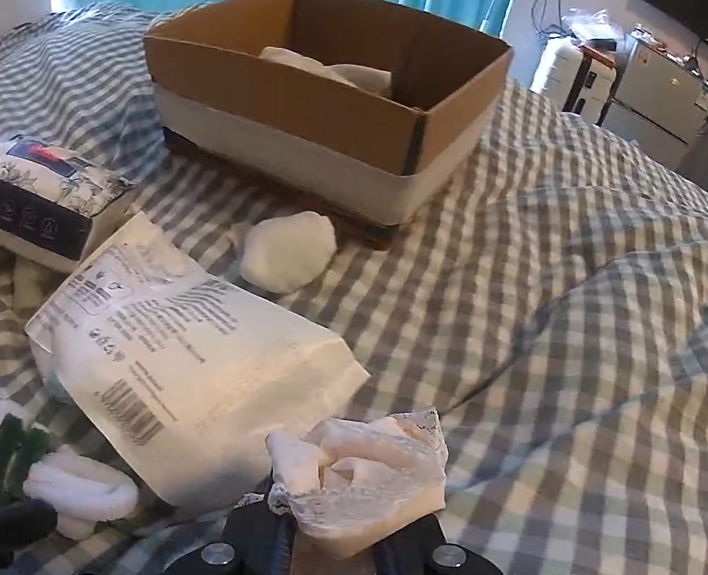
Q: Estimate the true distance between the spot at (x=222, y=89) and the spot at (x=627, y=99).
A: 176.1cm
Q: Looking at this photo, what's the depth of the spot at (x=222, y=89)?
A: 25.2cm
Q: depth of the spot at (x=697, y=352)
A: 19.1cm
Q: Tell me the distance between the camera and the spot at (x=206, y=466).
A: 14.9cm
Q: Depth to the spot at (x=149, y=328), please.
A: 16.5cm
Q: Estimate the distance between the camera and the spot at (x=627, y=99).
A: 138.3cm
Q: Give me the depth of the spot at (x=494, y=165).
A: 37.1cm
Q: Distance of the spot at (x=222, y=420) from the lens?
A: 15.6cm
